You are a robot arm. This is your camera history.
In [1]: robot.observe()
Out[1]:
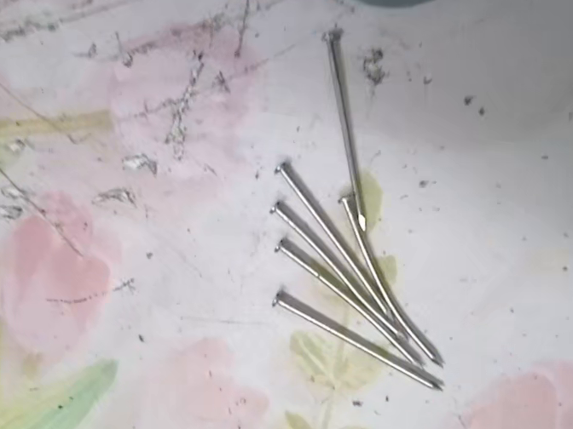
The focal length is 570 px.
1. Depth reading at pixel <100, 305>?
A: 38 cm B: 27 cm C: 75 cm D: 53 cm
B
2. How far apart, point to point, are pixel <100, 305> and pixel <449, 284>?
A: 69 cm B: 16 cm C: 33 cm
B
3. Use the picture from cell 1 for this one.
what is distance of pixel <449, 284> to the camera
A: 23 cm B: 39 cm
A
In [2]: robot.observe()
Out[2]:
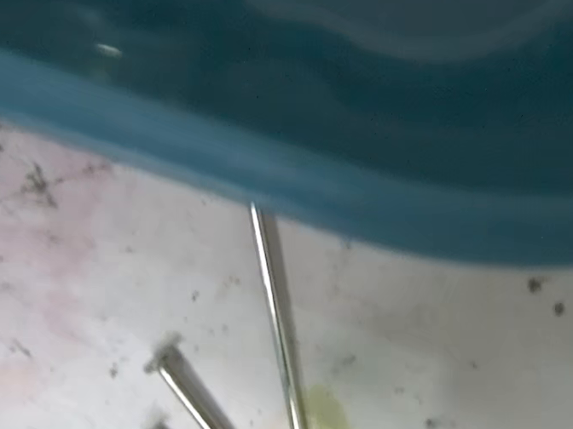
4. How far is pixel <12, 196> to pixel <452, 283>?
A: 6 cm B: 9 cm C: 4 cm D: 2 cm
B
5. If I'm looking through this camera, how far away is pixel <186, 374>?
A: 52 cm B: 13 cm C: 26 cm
B
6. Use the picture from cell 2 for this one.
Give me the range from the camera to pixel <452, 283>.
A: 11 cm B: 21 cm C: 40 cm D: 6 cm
A
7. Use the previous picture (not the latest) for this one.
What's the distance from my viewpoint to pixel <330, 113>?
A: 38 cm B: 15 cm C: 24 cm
C
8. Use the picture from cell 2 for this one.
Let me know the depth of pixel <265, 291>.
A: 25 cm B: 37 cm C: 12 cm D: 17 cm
C
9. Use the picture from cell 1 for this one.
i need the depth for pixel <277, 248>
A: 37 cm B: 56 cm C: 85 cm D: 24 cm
D
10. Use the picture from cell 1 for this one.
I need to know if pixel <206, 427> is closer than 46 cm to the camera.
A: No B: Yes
B
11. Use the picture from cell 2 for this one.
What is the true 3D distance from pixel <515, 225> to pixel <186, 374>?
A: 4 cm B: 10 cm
B
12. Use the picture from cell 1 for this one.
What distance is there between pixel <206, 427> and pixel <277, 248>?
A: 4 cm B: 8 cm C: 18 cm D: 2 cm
B
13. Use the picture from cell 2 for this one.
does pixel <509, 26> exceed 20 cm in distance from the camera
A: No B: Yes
A
